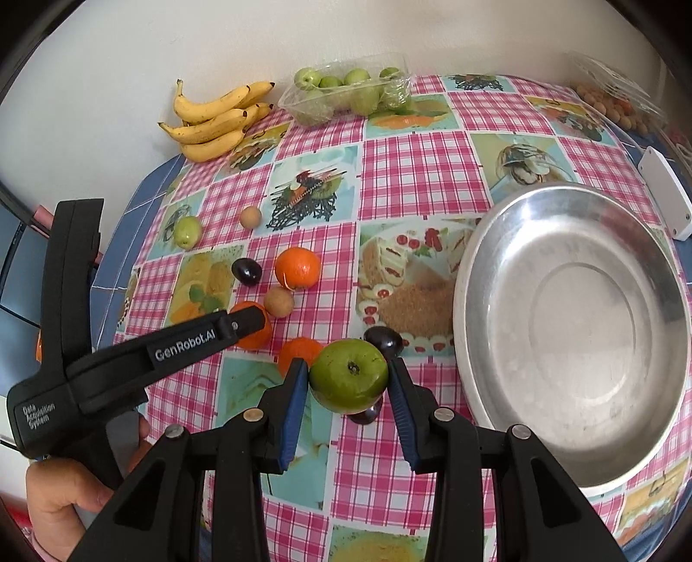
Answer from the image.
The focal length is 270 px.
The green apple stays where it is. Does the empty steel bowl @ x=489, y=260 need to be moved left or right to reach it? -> left
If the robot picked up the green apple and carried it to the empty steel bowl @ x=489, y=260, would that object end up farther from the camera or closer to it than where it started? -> farther
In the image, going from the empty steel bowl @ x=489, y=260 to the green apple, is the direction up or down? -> down
